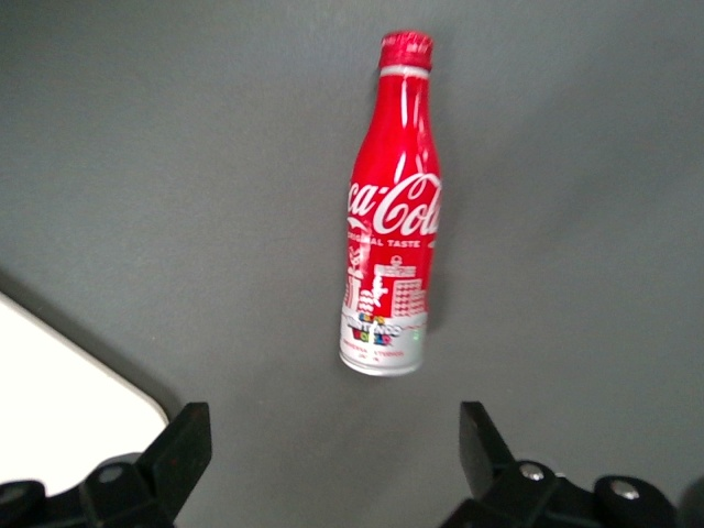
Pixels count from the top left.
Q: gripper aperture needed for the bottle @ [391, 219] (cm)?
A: 5.0 centimetres
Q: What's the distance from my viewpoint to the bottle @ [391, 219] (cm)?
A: 21.5 centimetres
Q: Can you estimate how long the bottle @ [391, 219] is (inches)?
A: 7.1 inches
